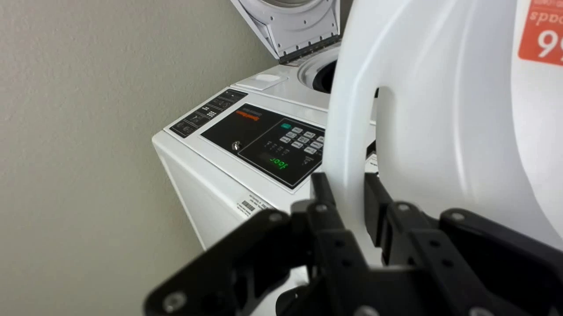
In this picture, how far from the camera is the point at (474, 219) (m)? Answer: 0.118 metres.
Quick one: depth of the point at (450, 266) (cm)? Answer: 8.8 centimetres.
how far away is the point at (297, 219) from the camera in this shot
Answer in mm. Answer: 127 millimetres.
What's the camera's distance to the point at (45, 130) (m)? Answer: 0.723 metres.
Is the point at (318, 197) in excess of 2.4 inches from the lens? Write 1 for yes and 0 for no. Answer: 1
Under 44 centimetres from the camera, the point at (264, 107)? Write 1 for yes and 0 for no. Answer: 0
